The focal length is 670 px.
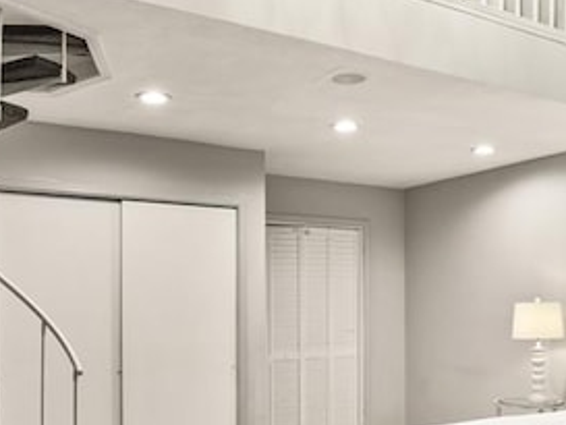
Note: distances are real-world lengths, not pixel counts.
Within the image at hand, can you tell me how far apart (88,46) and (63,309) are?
174cm

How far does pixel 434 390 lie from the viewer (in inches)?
223

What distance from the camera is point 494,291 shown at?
5170mm

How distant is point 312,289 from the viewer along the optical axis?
5669 millimetres

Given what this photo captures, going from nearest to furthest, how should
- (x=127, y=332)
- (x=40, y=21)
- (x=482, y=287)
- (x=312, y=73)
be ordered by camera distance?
(x=40, y=21)
(x=312, y=73)
(x=127, y=332)
(x=482, y=287)

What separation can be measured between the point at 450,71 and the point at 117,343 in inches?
97.8

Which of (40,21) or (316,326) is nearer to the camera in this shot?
(40,21)

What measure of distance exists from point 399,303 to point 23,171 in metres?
3.48

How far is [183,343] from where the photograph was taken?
430cm

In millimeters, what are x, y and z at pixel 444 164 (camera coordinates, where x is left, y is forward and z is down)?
(-1233, 5182, -346)

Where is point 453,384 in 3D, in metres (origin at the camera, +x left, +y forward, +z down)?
(-1.43, 5.46, 1.44)

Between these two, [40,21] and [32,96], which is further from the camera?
[32,96]

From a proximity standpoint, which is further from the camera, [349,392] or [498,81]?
[349,392]

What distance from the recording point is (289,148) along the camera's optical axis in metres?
4.65

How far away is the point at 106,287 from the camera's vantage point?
413 cm

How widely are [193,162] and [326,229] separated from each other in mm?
1698

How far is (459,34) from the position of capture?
129 inches

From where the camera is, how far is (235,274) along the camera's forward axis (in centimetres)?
452

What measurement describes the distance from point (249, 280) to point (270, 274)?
973 millimetres

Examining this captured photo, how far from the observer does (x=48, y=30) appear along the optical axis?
276cm

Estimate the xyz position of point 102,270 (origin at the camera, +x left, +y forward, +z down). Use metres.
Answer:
(1.10, 4.13, 0.37)

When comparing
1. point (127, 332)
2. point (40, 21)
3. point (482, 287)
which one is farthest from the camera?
point (482, 287)

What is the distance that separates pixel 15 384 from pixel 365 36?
2.67 meters
